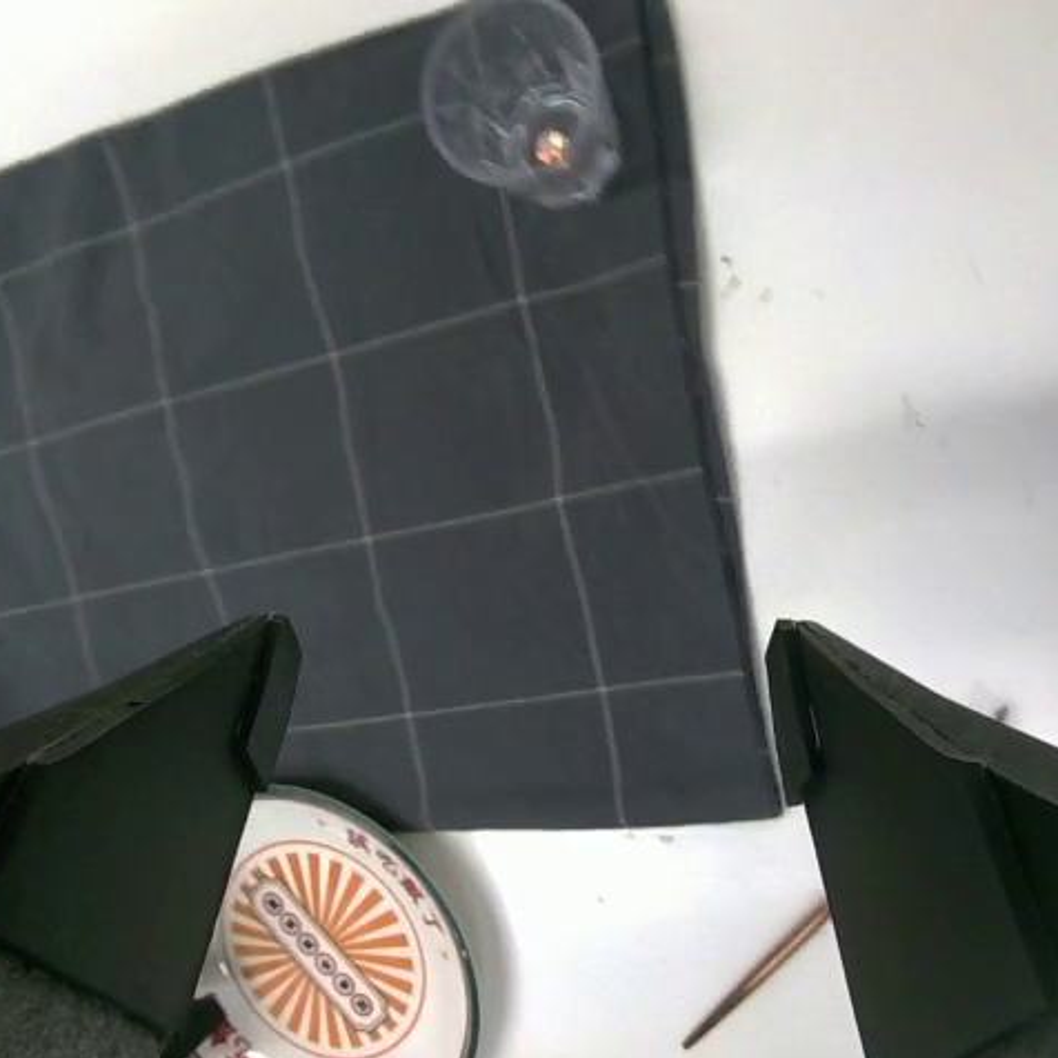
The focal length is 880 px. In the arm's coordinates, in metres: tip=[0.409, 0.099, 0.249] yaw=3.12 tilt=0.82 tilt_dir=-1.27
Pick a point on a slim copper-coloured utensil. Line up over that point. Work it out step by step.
Slim copper-coloured utensil: pixel (756, 979)
Spot straight below the gripper: (727, 517)
Offset right in the image ≈ 0.019 m
Offset up in the image ≈ -0.209 m
Image right, in the arm's axes = (cos(yaw), sin(yaw)) = (cos(3.12), sin(3.12)) = (-1.000, 0.022)
Image up, in the arm's axes = (-sin(yaw), cos(yaw)) = (-0.022, -1.000)
Move = offset right × image right + offset up × image up = 0.019 × (-1.000, 0.022) + (-0.209) × (-0.022, -1.000) = (-0.014, 0.209) m
Target = tip + move = (0.409, 0.099) + (-0.014, 0.209) = (0.395, 0.308) m
Distance to move = √((-0.014)² + 0.209²) = 0.209 m
Lined up already (within 0.02 m)? 0.209 ≥ 0.02, so no
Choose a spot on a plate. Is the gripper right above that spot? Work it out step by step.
Plate: pixel (336, 961)
Spot straight below the gripper: (727, 517)
Offset right in the image ≈ -0.199 m
Offset up in the image ≈ -0.244 m
Image right, in the arm's axes = (cos(yaw), sin(yaw)) = (cos(3.12), sin(3.12)) = (-1.000, 0.022)
Image up, in the arm's axes = (-sin(yaw), cos(yaw)) = (-0.022, -1.000)
Move = offset right × image right + offset up × image up = -0.199 × (-1.000, 0.022) + (-0.244) × (-0.022, -1.000) = (0.204, 0.240) m
Target = tip + move = (0.409, 0.099) + (0.204, 0.240) = (0.613, 0.339) m
Distance to move = √(0.204² + 0.240²) = 0.315 m
Lined up (within 0.02 m)? 0.315 ≥ 0.02, so no
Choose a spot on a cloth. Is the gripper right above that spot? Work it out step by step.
Cloth: pixel (223, 361)
Spot straight below the gripper: (727, 517)
Offset right in the image ≈ -0.245 m
Offset up in the image ≈ 0.069 m
Image right, in the arm's axes = (cos(yaw), sin(yaw)) = (cos(3.12), sin(3.12)) = (-1.000, 0.022)
Image up, in the arm's axes = (-sin(yaw), cos(yaw)) = (-0.022, -1.000)
Move = offset right × image right + offset up × image up = -0.245 × (-1.000, 0.022) + 0.069 × (-0.022, -1.000) = (0.243, -0.074) m
Target = tip + move = (0.409, 0.099) + (0.243, -0.074) = (0.652, 0.025) m
Distance to move = √(0.243² + (-0.074)²) = 0.254 m
Lined up (within 0.02 m)? 0.254 ≥ 0.02, so no
